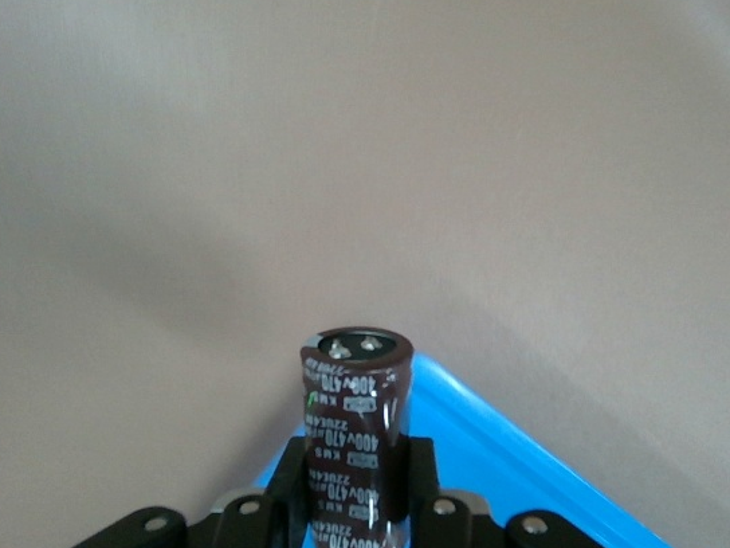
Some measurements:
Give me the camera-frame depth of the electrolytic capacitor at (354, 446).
The camera is 13.2 centimetres from the electrolytic capacitor at (354, 446).
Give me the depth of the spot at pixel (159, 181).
The camera is 28.2 centimetres from the spot at pixel (159, 181).
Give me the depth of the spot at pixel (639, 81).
The camera is 30.1 centimetres from the spot at pixel (639, 81).
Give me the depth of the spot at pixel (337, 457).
The camera is 13.4 centimetres from the spot at pixel (337, 457).
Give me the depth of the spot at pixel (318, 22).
The camera is 28.3 centimetres from the spot at pixel (318, 22).
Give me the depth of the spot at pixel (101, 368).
The camera is 28.8 centimetres from the spot at pixel (101, 368).
